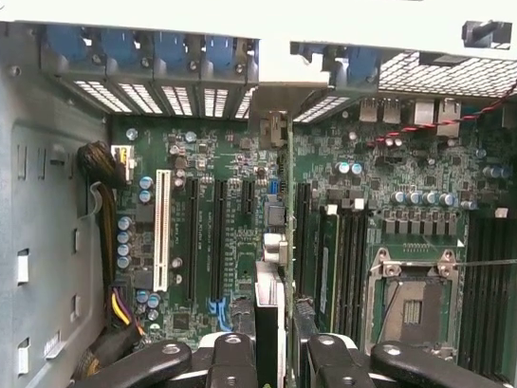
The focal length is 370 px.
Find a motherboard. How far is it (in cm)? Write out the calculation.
Location: (387, 197)
Opposite edges: (118, 223), (468, 237)
Size in the image = √((468 - 118)² + (237 - 223)²) = 350 px
True size ≈ 27.4 cm
Distance from the camera = focal length × true size / size in the image = 370 × 27.4 / 350 = 29.0 cm
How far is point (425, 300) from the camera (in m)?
0.298
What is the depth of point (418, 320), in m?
0.300
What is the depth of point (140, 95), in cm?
20.0
